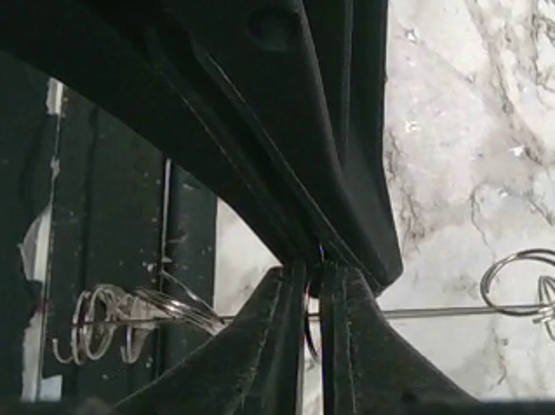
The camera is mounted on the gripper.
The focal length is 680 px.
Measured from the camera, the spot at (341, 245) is 14.7 cm away.
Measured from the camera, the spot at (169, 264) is 39.2 cm away.
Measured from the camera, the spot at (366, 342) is 9.6 cm away.
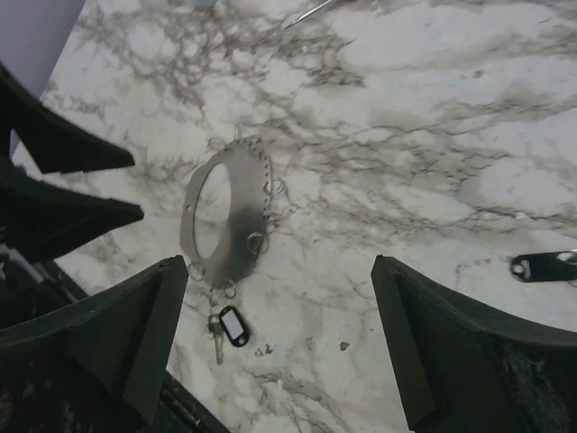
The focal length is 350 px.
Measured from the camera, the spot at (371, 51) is 36.4 cm away.
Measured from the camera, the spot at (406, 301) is 10.9 cm away.
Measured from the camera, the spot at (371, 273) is 31.3 cm away.
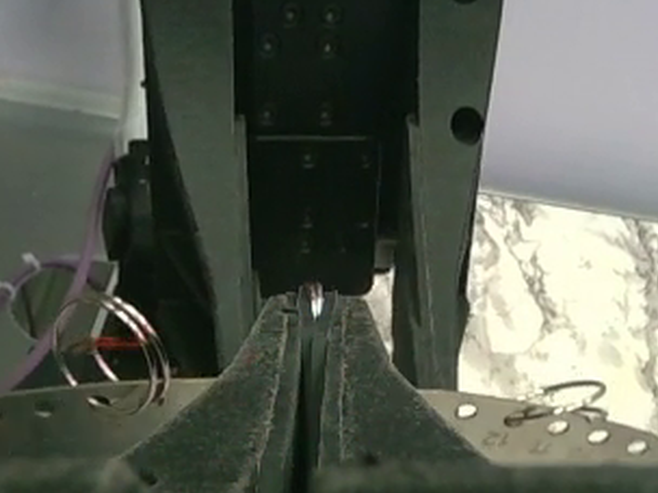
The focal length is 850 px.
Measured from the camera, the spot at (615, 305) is 72.2 cm away.
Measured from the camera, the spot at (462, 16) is 19.6 cm away.
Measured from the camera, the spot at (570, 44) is 78.5 cm away.
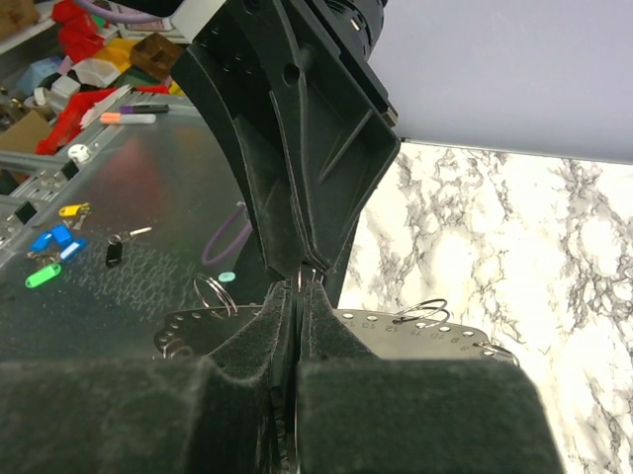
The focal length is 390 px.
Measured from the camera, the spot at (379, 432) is 2.9 cm away.
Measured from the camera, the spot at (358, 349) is 8.1 cm away.
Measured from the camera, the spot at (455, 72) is 68.4 cm away.
